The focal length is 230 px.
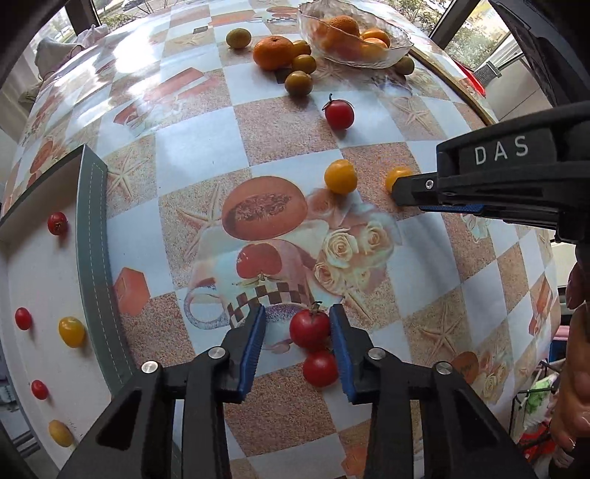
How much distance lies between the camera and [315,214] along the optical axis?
0.461 ft

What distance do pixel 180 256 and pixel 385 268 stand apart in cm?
12.9

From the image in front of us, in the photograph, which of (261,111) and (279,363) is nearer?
(279,363)

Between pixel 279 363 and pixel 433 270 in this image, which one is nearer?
pixel 279 363

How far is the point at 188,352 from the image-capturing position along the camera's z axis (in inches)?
4.59

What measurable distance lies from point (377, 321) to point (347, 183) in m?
0.088

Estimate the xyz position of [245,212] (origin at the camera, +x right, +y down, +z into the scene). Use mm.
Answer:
(-31, -24, 135)

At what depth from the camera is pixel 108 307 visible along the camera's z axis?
0.102 meters

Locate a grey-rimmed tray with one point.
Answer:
(92,221)

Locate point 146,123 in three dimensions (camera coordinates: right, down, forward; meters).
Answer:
(-0.126, -0.108, 0.137)

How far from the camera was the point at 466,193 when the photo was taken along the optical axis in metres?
0.083

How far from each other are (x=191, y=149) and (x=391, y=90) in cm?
19.9

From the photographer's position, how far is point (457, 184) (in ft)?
0.270

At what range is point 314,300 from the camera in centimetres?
13.2

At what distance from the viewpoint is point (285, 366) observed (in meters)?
0.123

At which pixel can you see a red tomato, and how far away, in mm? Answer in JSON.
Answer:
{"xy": [309, 328], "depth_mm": 115}

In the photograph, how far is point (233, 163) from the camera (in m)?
0.140

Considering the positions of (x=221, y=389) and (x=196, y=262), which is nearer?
(x=221, y=389)

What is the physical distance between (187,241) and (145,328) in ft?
0.207
